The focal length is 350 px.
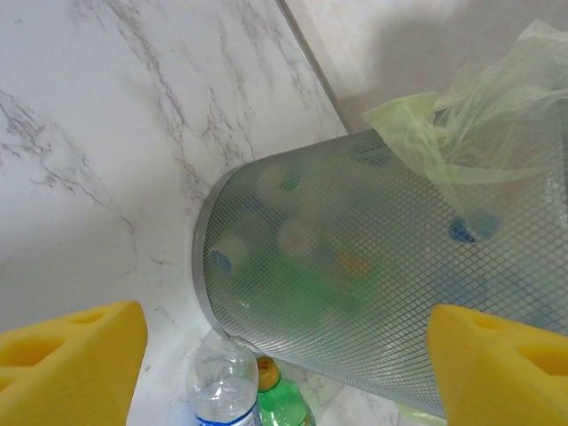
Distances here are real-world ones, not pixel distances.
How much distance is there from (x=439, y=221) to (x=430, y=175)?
0.026 metres

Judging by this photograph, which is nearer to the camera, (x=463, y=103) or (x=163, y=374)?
(x=463, y=103)

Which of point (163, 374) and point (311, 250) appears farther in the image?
point (163, 374)

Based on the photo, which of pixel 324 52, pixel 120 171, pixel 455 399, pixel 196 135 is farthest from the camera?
pixel 324 52

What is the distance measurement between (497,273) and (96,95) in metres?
0.288

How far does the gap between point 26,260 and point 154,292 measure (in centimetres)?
9.8

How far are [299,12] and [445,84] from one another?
0.755ft

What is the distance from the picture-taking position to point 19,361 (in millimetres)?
71

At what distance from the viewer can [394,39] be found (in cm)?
47.2

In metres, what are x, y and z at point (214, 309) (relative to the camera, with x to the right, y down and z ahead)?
(-0.063, 0.088, 0.320)

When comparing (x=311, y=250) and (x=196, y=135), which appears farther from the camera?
(x=196, y=135)

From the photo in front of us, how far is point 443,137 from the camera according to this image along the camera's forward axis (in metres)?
0.199

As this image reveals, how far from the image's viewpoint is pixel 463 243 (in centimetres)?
17.5

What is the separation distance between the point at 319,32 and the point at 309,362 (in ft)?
1.450

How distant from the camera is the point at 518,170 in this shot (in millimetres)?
158

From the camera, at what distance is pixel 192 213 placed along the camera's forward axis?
0.330 m

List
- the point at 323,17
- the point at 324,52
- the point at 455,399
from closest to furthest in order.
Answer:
the point at 455,399
the point at 323,17
the point at 324,52

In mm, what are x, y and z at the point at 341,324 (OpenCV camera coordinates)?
(37, 72, 226)

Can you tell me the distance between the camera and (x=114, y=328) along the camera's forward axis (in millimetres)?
80

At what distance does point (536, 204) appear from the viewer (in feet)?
0.497

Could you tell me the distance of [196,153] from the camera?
33.7 cm

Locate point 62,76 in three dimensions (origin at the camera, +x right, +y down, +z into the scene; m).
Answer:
(-0.158, -0.097, 0.245)

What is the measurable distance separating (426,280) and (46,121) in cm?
26.3
